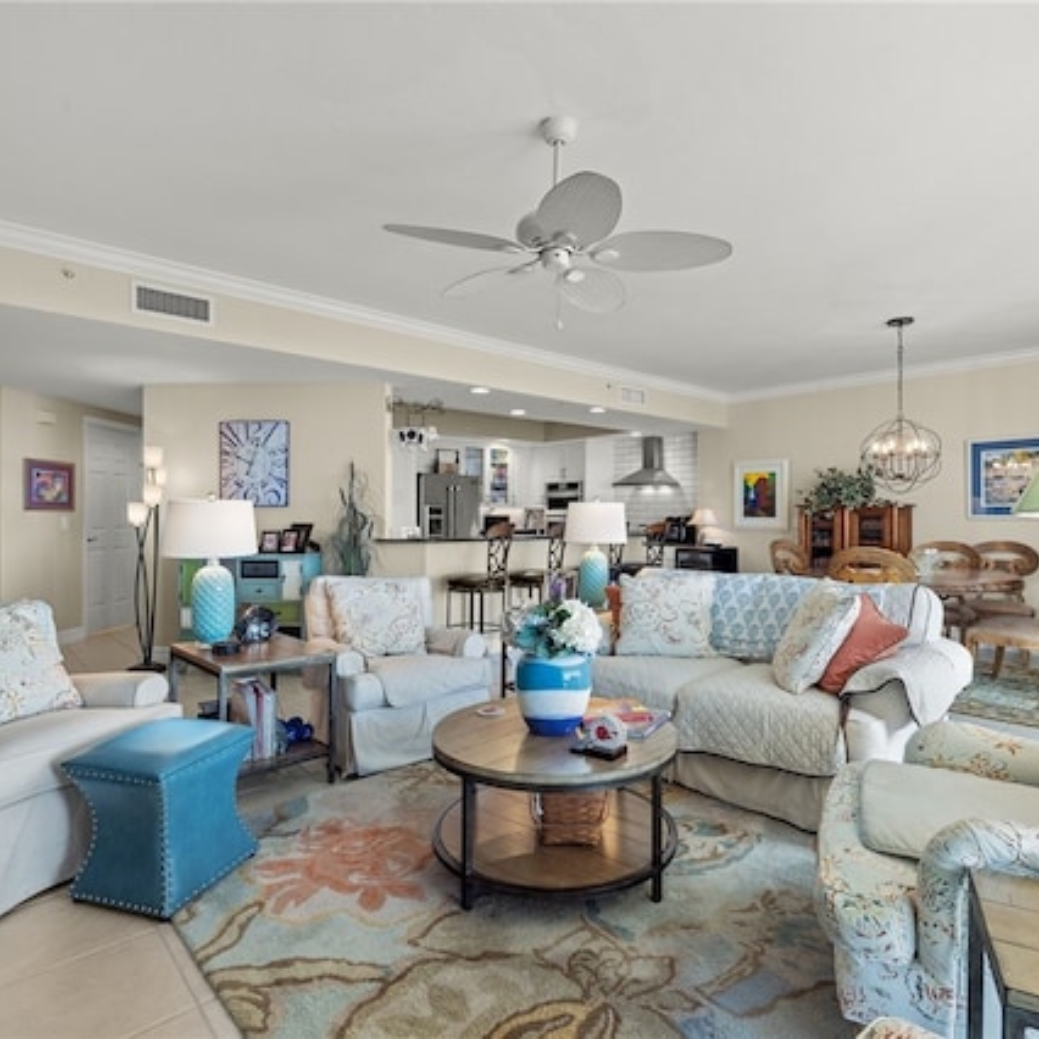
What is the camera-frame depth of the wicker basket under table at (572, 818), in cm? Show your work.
Edge pixels: (536, 817), (607, 816)
Real span across the view ~ 25.6 cm
Span in the image = sqrt((607 - 536)**2 + (817 - 816)**2) = 71 px
Focal length ~ 690 px
Distance from the camera = focal length * real span / span in the image = 690 * 25.6 / 71 = 248.8 cm
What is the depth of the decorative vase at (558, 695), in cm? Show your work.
Edge pixels: (553, 657), (553, 737)
Real span across the view ~ 28.8 cm
Span in the image = 737 - 657 = 80 px
Distance from the camera = focal length * real span / span in the image = 690 * 28.8 / 80 = 248.4 cm
